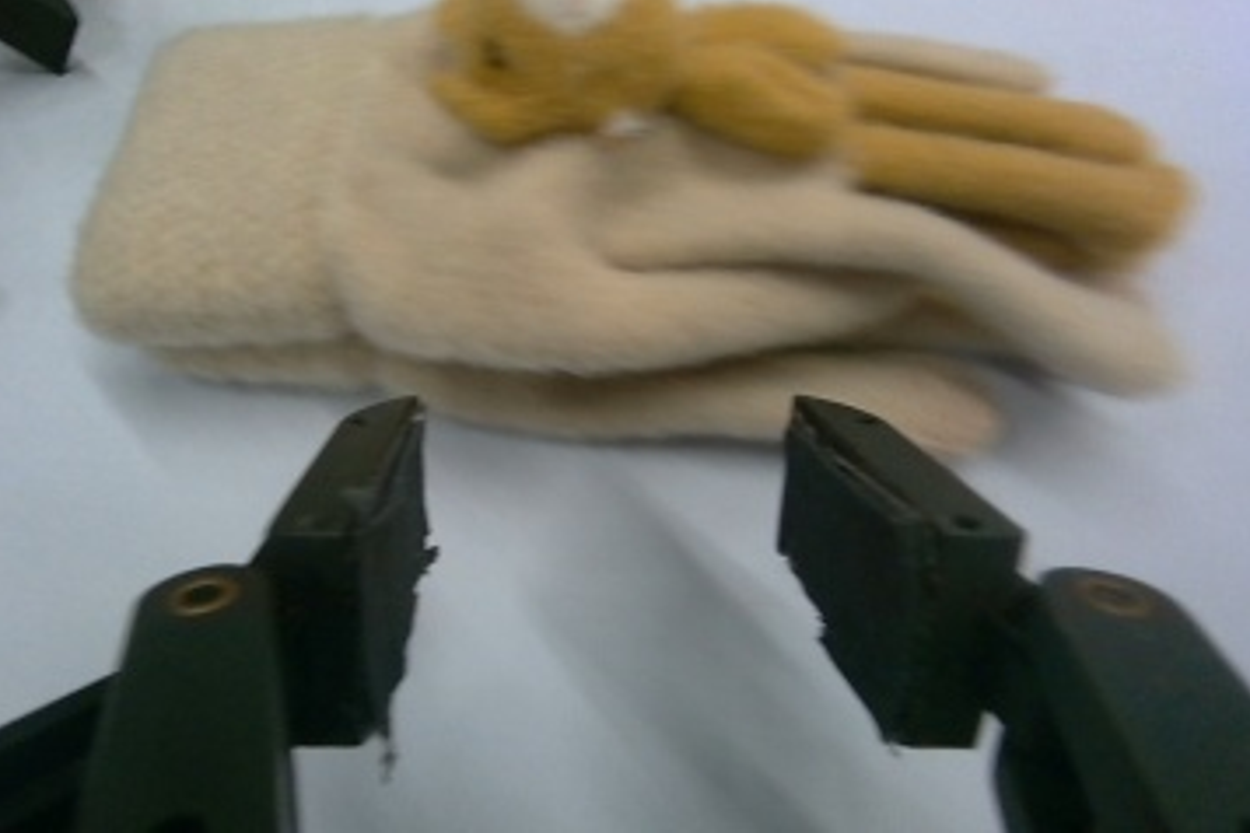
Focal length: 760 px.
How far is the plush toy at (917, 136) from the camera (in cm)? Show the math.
Physical size ≈ 13.2 cm
Edges: (438, 30), (1186, 196)
Size in the image = √((1186 - 438)² + (196 - 30)²) = 766 px
Depth = focal length × physical size / size in the image = 760 × 13.2 / 766 = 13.1 cm
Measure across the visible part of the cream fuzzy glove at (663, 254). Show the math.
Physical size ≈ 18.6 cm
Edges: (113, 161), (1169, 341)
Size in the image = √((1169 - 113)² + (341 - 161)²) = 1071 px
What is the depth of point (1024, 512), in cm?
13.4
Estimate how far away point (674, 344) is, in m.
0.121
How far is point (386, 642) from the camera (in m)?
0.077
